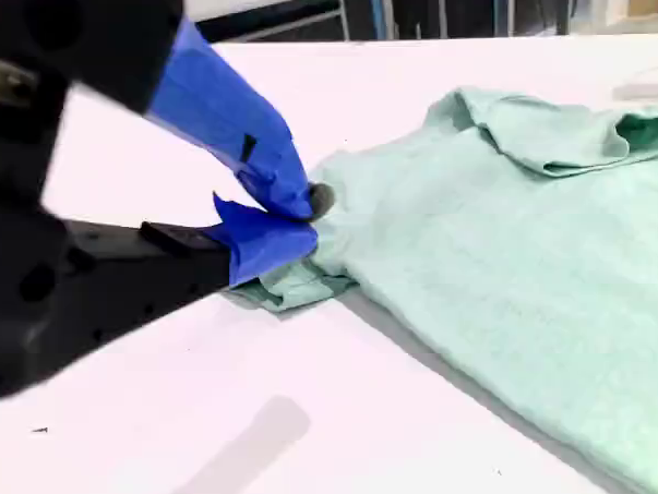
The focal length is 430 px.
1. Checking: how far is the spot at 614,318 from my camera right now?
Around 0.125 metres
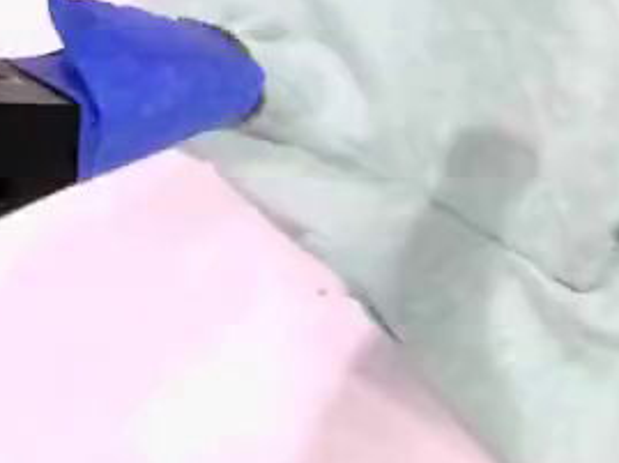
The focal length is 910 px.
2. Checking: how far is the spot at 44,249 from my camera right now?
Around 0.271 metres
